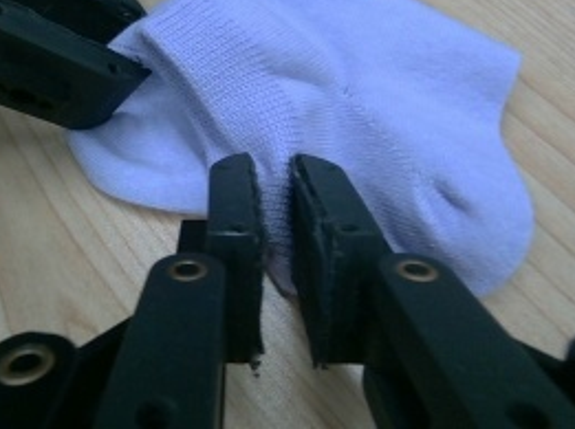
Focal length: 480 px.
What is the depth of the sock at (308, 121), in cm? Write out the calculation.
Physical size: about 9.6 cm
Endpoints: (132, 25), (529, 241)
Size in pixels = sqrt((529 - 132)^2 + (241 - 25)^2) = 452 px
Depth = focal length * physical size / size in pixels = 480 * 9.6 / 452 = 10.2 cm
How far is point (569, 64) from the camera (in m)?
0.131
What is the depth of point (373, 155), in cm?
9.2
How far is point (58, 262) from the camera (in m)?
0.113
